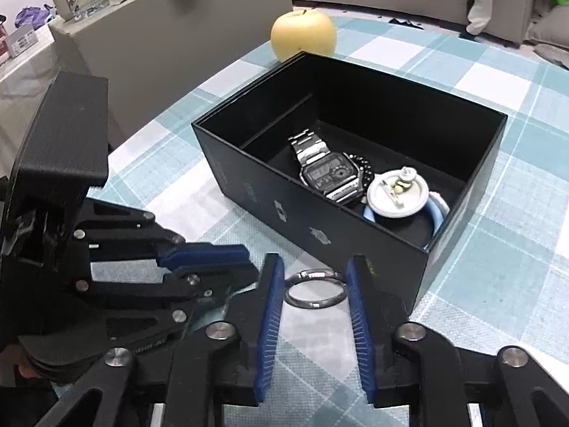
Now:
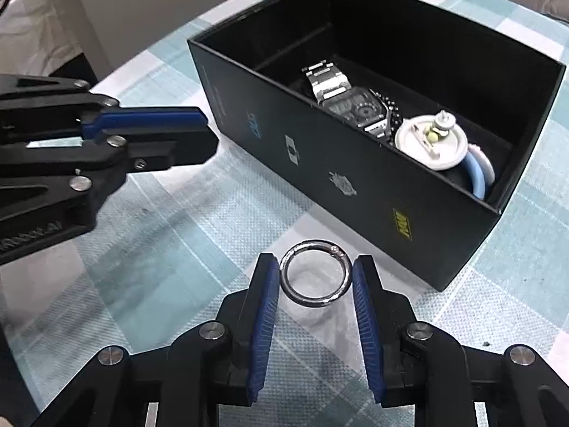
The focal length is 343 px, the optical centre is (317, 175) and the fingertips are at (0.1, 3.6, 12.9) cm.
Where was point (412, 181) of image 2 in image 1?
[372, 235]
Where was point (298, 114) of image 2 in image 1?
[283, 186]
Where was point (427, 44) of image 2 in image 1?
[394, 108]
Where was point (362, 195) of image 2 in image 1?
[335, 244]
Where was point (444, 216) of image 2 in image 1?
[398, 259]
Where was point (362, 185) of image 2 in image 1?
[335, 237]
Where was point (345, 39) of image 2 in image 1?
[324, 107]
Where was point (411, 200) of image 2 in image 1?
[373, 249]
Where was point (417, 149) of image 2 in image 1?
[385, 201]
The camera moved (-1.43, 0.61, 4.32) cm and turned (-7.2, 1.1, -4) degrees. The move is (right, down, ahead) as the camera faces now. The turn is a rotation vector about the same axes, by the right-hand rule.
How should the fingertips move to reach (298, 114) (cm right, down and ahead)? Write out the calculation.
Same point in image 1: (283, 186)
Lens distortion: small
Corrected for the turn = (283, 186) rotated by (7.2, -1.1, 4) degrees = (277, 140)
Disparity in y = 140 - 114 = 26 px
Pixels from centre = 140 - 175 = -35 px
Depth = (focal length · move down - pixels from centre · move ahead) / disparity = (343 · 0.61 - (-35) · 4.32) / 26 = (209.23 - (-151.2)) / 26 = 360.43 / 26 = 13.9 cm
Right of the camera = (x - centre x) · depth / focal length = (298 - 317) · 13.9 / 343 = -0.8 cm
Down from the camera = (y - centre y) · depth / focal length = (114 - 175) · 13.9 / 343 = -2.5 cm
Offset = (right, down, depth) - fingertips = (-0.8, -2.5, 13.9) - (0.1, 3.6, 12.9) = (-0.9, -6.1, 1.0) cm
Between the fingers? no
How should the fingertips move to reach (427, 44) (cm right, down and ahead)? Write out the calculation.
Same point in image 1: (394, 108)
Lens distortion: too large to triangulate
Depth ≈ 19.7 cm
Right of the camera ≈ 7.0 cm
Down from the camera ≈ -8.3 cm
Offset = (right, down, depth) - fingertips = (7.0, -8.3, 19.7) - (0.1, 3.6, 12.9) = (6.9, -11.9, 6.8) cm
Between the fingers? no
